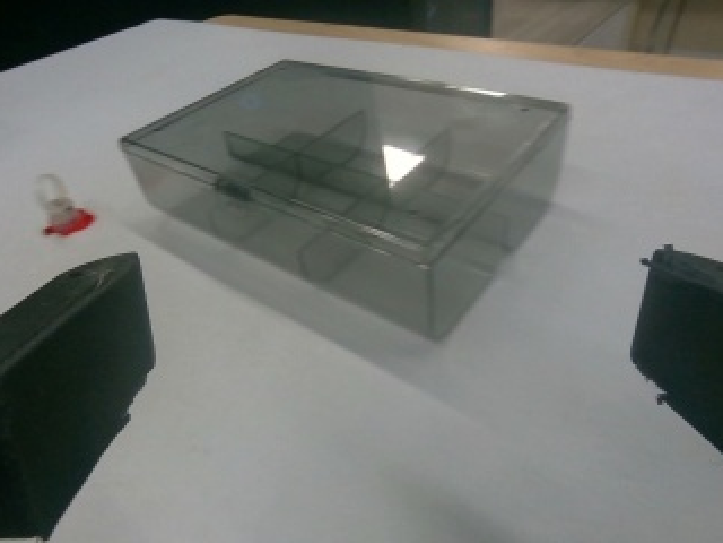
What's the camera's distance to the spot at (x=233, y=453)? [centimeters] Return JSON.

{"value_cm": 16.0}

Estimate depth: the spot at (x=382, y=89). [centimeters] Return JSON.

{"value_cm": 27.5}

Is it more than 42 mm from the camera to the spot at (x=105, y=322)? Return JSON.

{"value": true}

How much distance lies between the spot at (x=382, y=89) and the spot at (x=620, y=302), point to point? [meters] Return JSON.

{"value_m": 0.167}

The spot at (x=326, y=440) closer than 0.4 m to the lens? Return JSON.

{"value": true}

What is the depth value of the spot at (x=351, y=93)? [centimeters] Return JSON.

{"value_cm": 28.2}

